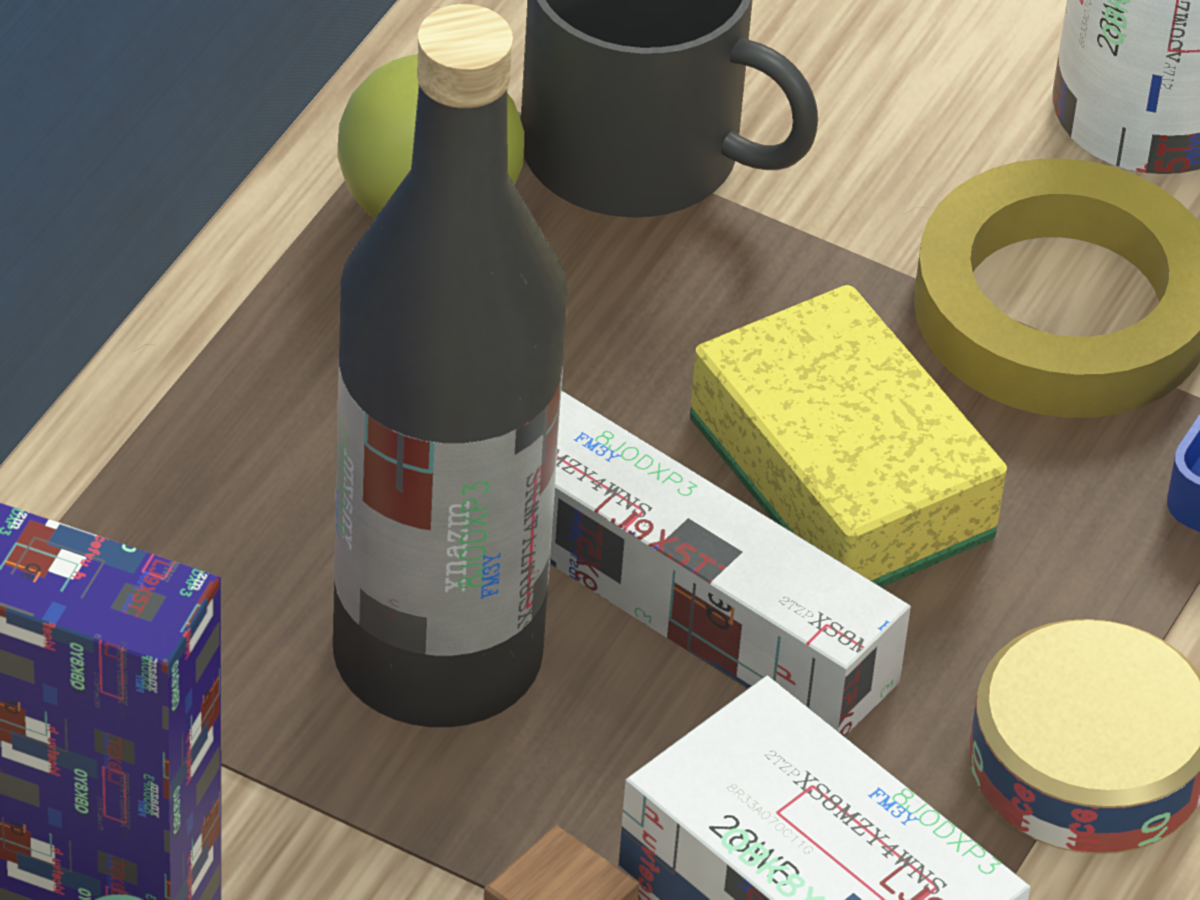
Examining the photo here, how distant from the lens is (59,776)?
1759 mm

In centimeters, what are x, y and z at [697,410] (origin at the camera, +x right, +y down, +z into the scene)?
(3.6, -1.5, 200.6)

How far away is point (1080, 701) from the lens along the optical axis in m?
1.888

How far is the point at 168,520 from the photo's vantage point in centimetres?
196.9

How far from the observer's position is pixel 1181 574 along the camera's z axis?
1.977 meters

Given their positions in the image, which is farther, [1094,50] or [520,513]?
[1094,50]

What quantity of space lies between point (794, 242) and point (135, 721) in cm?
45.6

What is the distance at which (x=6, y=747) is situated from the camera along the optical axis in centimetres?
175.9

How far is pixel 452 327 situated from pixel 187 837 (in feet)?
0.625

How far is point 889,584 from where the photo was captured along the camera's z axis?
6.451 feet

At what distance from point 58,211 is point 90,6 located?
0.114 m

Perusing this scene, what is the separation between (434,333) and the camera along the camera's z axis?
1.768m

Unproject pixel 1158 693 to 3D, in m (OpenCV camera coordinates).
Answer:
(0.196, 0.086, 1.892)

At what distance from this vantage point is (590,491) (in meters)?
1.931

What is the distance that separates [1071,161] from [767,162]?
0.390ft

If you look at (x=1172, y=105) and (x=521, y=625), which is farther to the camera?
(x=1172, y=105)
